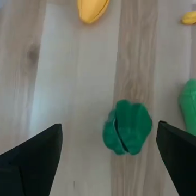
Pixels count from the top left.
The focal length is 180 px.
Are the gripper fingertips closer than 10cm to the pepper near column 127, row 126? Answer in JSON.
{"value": true}
